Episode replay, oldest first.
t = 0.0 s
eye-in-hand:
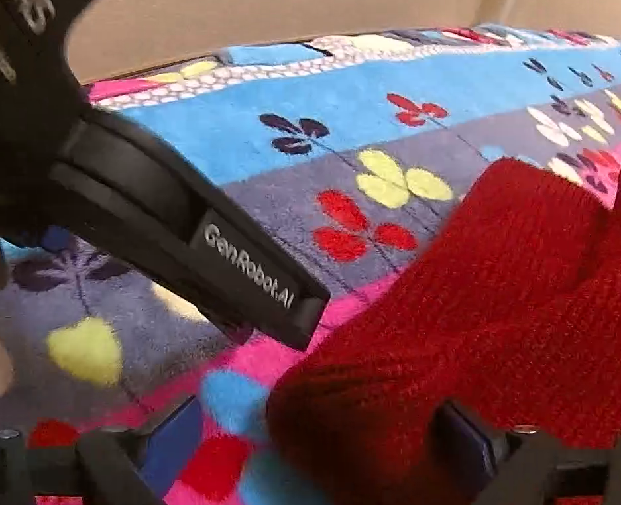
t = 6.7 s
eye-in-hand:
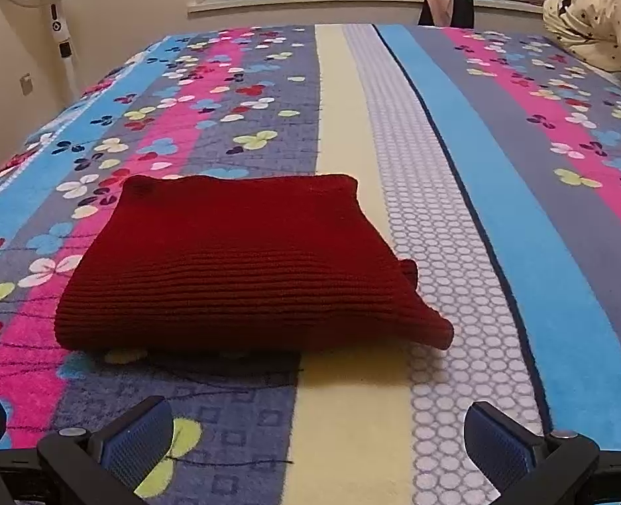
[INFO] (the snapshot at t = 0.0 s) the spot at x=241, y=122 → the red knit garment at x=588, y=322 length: 26.4 centimeters
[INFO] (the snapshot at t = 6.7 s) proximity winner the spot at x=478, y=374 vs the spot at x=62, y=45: The spot at x=478, y=374
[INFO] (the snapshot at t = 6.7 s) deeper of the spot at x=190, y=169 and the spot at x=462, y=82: The spot at x=462, y=82
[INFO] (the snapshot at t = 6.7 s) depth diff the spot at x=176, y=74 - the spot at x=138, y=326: 80.4 centimeters
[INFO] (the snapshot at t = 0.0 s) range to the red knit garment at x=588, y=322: 16.6 centimeters
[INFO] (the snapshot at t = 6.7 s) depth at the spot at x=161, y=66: 128.7 centimeters
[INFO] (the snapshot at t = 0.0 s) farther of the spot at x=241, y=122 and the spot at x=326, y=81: The spot at x=326, y=81
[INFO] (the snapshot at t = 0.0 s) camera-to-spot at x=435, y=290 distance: 20.7 centimeters
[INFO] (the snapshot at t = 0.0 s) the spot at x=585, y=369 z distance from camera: 15.6 centimeters
